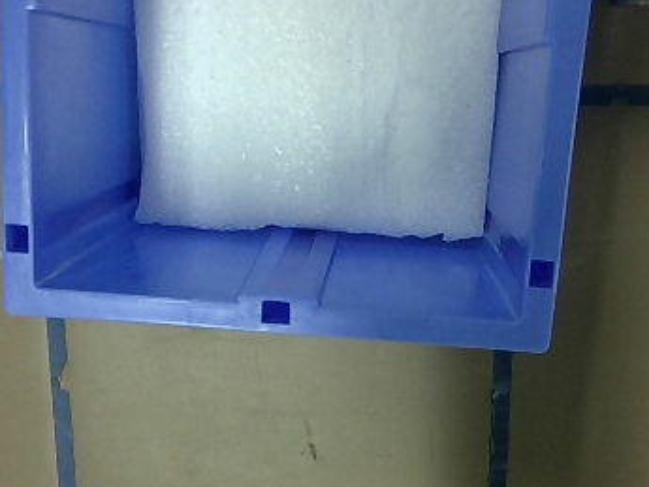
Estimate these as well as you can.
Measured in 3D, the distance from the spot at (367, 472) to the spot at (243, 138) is 199 mm.
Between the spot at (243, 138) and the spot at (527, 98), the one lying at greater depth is the spot at (243, 138).
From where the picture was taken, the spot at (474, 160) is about 402 mm away.
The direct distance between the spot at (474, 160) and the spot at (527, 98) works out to 74 mm.
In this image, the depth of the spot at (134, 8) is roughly 394 mm.
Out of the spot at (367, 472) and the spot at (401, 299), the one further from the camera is the spot at (367, 472).
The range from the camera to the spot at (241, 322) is 318 mm.
